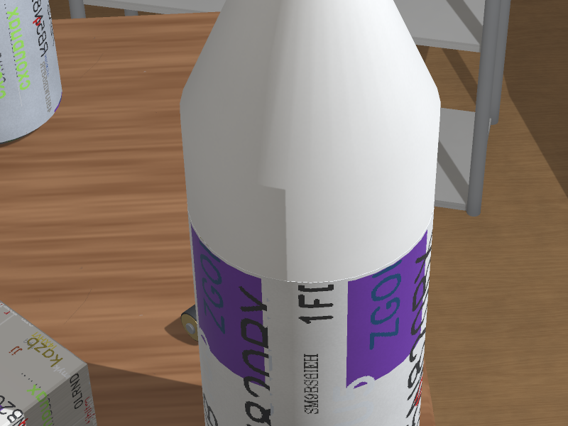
Prompt: Estimate how far the spot at pixel (435, 260) lies from the spot at pixel (454, 371) in the physical scene. Roughly is fine.
Response: approx. 0.19 metres

Prompt: the depth at the spot at pixel (236, 62)? Roughly is fine.
Response: approx. 0.41 metres

Prompt: camera to the spot at pixel (238, 314) distance pls
Roughly is fine.
Response: approx. 0.46 metres

Prompt: The spot at pixel (158, 67) is less than 0.4 metres from camera, true? Write 1 for yes and 0 for no.
Response: 0

Prompt: At what distance from the camera does the spot at pixel (454, 371) appear? Roughly is fine.
Response: approx. 1.81 metres

